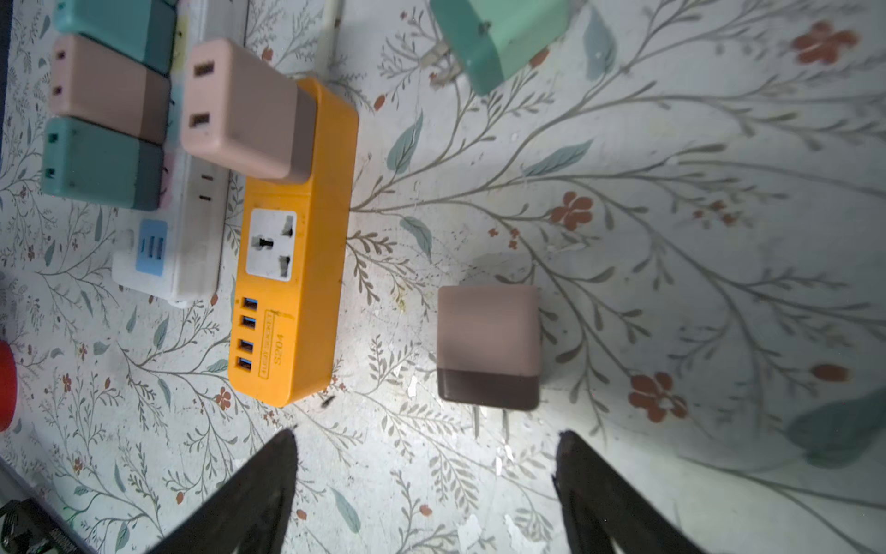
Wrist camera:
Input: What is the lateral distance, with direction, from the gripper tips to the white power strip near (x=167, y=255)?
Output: left 0.17m
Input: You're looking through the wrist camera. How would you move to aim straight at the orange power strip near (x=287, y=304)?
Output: left 0.07m, up 0.00m
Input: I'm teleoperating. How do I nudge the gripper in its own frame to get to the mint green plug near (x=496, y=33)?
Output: right 0.03m, up 0.11m, forward 0.09m
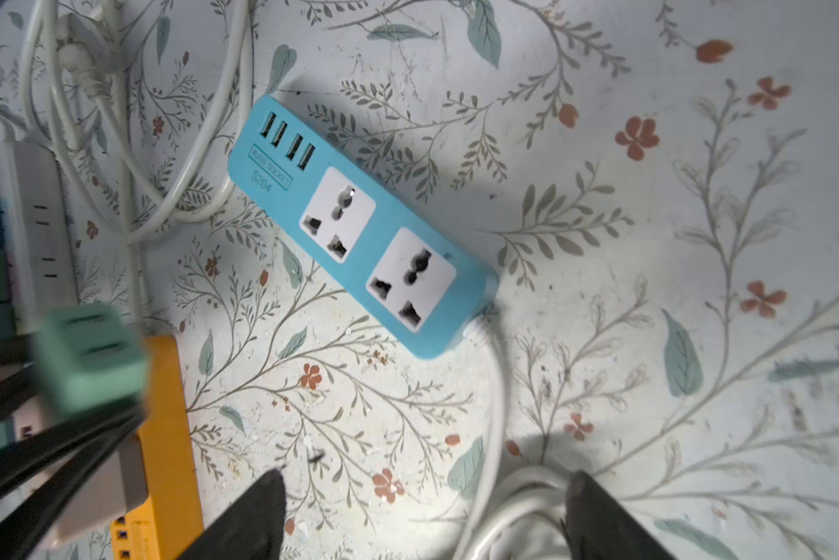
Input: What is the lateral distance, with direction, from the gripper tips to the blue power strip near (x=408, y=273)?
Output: left 0.01m
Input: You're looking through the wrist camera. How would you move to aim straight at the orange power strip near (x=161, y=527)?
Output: left 0.18m, down 0.14m
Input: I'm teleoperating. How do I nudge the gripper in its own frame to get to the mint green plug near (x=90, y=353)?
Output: left 0.12m, up 0.01m, forward 0.04m
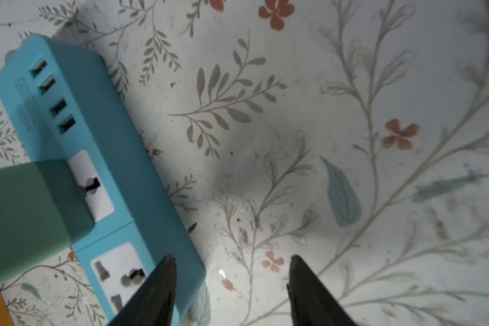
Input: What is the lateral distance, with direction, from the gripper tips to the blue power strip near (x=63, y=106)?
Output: left 0.09m
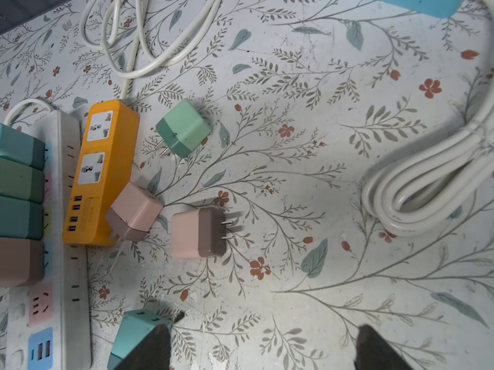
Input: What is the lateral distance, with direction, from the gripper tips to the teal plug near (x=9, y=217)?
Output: left 0.26m
